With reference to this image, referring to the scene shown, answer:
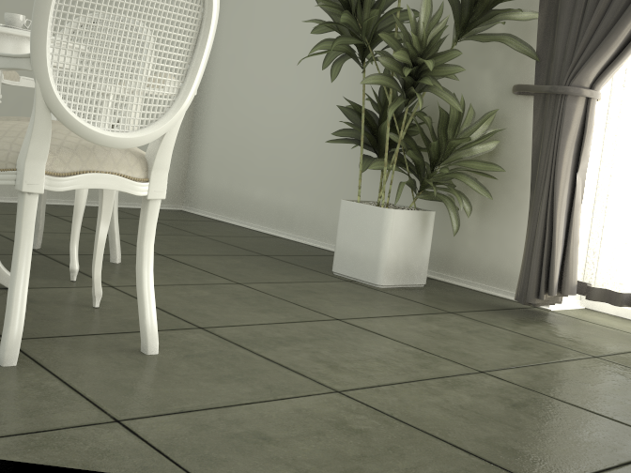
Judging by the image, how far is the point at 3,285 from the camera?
2.75 meters

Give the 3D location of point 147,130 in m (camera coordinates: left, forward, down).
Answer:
(0.42, 2.03, -0.26)

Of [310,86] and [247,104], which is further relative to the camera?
[247,104]

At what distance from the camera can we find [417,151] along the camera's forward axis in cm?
389

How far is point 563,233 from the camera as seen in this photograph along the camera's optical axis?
3.38m

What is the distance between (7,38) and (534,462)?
1.77m

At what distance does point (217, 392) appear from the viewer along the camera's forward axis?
196 cm

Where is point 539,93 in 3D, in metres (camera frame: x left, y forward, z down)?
(-0.96, 3.61, -0.62)

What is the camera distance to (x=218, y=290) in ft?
10.4

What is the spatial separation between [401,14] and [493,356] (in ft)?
6.53

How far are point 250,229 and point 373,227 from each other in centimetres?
168

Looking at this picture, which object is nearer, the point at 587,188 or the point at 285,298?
the point at 285,298

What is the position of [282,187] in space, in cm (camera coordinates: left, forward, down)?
(21, 513, -31)

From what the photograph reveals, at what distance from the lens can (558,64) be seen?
344 cm

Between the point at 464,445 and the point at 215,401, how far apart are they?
55cm

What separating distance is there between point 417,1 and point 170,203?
242 centimetres

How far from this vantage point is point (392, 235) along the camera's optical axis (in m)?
3.71

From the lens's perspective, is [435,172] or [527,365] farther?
[435,172]

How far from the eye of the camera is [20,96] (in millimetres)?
5005

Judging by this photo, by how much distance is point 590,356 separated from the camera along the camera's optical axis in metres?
2.91

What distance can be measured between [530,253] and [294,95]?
2.08 metres

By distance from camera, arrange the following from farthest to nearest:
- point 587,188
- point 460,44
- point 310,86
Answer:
point 310,86
point 460,44
point 587,188

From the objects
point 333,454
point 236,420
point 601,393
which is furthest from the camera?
point 601,393
